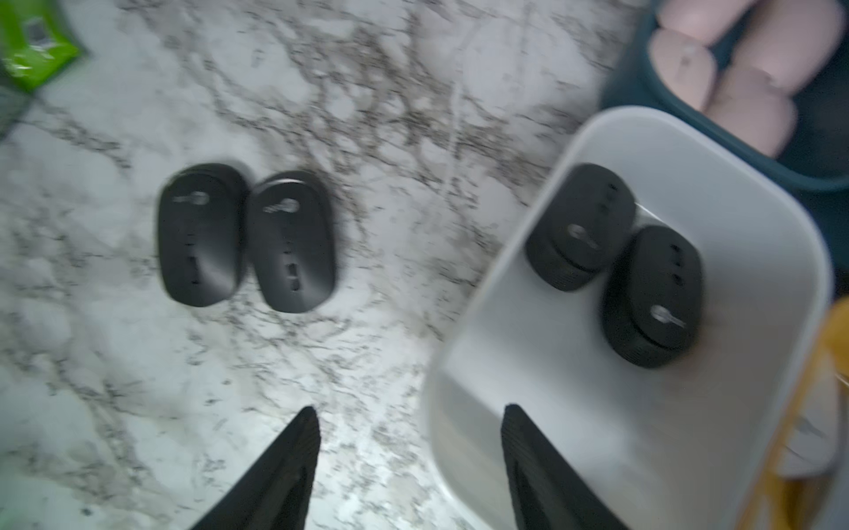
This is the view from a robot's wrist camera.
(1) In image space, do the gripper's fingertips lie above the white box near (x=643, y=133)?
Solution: no
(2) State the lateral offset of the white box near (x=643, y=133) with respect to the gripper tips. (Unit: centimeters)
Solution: right: 14.8
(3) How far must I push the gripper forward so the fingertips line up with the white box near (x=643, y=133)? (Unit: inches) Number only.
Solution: 5.7
